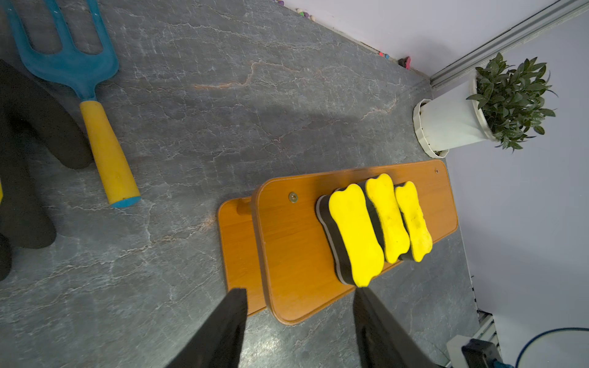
left or right of the gripper, the yellow handle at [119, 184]? left
The blue hand fork left of the gripper? Reply YES or NO. YES
what is distance of the yellow handle to the camera
Use cm. Number only. 19.8
What's the range from the camera to the blue hand fork in cm? Number only. 20.5
